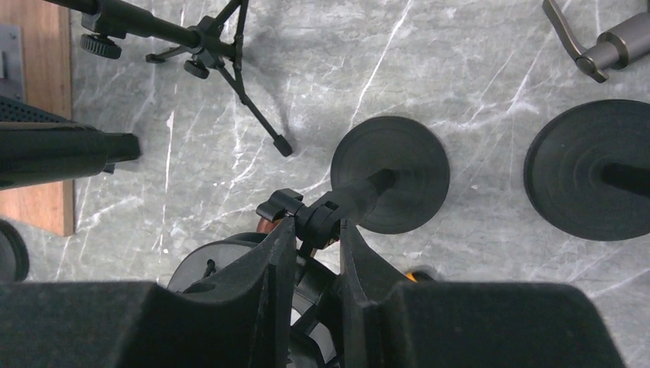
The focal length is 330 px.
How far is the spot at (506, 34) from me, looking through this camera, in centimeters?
The spot at (506, 34) sits about 26.7 cm away.
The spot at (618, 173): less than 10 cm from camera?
no
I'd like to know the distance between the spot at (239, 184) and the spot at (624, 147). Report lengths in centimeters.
Around 34.2 cm, point to point.
